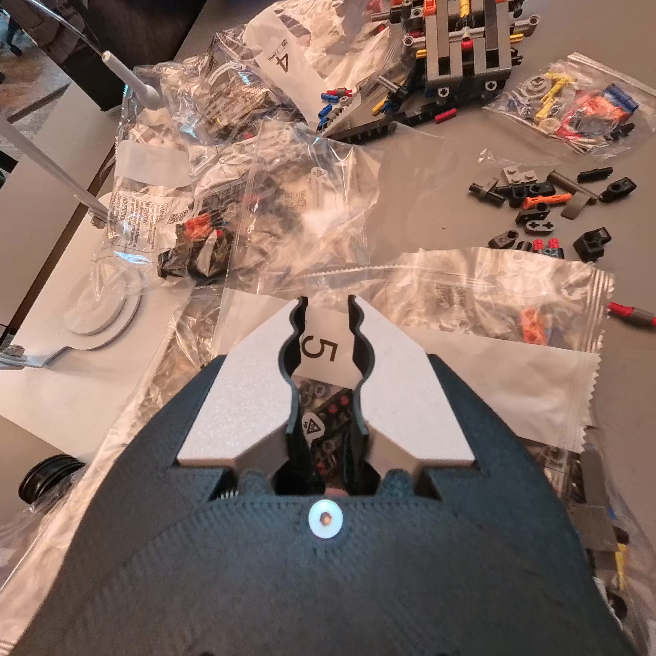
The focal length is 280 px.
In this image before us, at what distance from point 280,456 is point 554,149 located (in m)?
0.25

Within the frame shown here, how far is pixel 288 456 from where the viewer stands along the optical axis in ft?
0.25

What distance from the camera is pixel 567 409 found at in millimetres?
113

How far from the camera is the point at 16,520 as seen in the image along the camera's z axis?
0.16 meters

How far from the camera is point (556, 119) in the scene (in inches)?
7.39

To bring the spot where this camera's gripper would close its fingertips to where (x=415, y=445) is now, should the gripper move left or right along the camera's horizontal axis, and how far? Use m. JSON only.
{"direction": "right", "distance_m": 0.021}

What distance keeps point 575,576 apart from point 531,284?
11.1 cm

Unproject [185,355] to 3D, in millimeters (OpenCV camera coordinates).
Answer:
(-104, 20, 200)

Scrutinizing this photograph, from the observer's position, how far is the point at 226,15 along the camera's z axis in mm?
338

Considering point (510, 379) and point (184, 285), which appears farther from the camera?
point (184, 285)

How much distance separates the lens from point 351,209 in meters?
0.21

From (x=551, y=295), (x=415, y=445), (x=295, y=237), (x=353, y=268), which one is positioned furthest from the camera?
(x=295, y=237)

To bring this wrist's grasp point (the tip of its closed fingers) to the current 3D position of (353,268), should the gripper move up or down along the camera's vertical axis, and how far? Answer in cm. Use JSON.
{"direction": "up", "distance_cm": 2.4}

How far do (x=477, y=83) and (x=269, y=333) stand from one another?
24.3 cm

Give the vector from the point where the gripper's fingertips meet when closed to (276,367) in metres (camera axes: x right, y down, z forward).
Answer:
(-0.017, 0.028, -0.063)

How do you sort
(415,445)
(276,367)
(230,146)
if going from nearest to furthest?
1. (415,445)
2. (276,367)
3. (230,146)

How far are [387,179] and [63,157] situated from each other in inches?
15.68

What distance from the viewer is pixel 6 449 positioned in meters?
0.22

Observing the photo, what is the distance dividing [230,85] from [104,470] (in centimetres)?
31.9

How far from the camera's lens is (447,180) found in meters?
0.20

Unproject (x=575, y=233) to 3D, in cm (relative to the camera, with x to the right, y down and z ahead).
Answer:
(14.9, -5.7, 16.6)

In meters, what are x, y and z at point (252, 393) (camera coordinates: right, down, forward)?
(-0.022, 0.019, 0.079)

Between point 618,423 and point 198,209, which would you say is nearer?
point 618,423

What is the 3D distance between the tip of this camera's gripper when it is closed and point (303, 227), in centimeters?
8.4

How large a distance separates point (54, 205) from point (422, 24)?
1.326ft

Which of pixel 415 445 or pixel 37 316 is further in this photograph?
pixel 37 316

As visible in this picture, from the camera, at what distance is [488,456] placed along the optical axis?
0.207 ft
